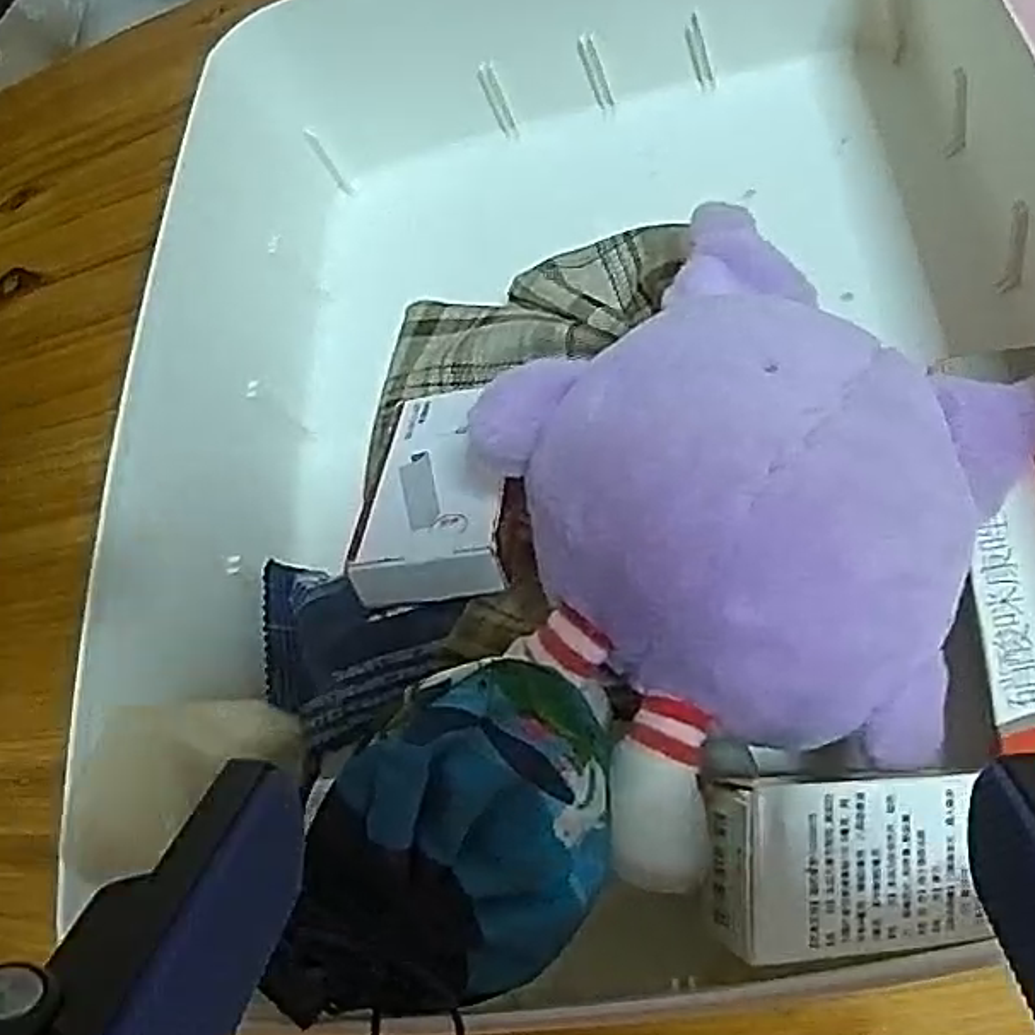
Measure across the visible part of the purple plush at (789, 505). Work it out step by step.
True span ≈ 10.0 cm
Endpoints: (528, 362), (959, 599)
Span in pixels = √((959 − 528)² + (599 − 362)²) = 492 px
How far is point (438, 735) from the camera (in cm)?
16.8
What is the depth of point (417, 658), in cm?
25.2
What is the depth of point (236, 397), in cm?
28.7
